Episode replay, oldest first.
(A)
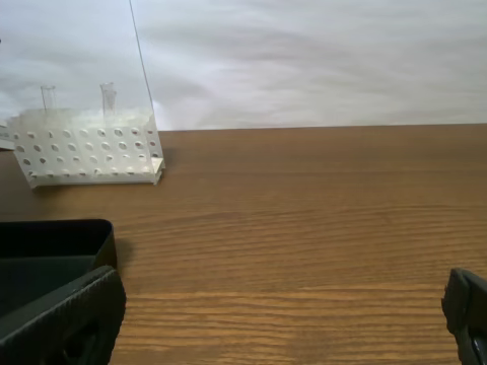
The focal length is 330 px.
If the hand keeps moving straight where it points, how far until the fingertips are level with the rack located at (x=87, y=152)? 337mm
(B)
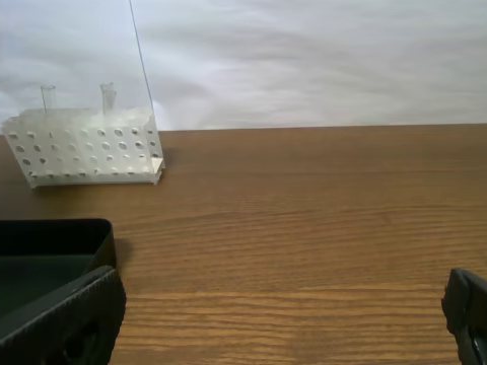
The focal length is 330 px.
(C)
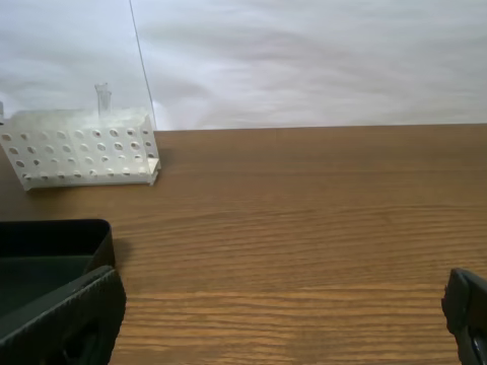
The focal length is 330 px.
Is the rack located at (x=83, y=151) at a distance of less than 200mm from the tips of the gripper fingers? nope
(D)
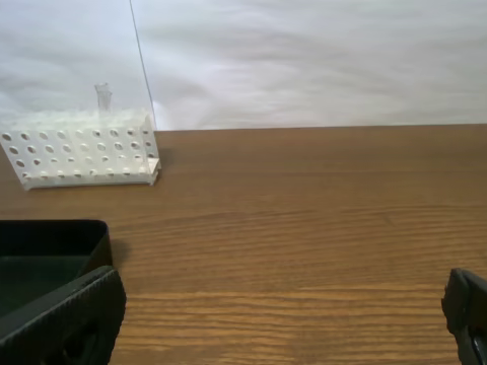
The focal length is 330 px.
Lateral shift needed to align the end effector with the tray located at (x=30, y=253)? left 269mm
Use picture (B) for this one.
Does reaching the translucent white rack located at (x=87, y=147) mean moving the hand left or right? left
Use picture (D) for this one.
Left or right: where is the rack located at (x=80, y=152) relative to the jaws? left
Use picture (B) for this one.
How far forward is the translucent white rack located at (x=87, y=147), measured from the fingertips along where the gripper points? 337mm
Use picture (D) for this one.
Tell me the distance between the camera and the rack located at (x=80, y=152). 447mm
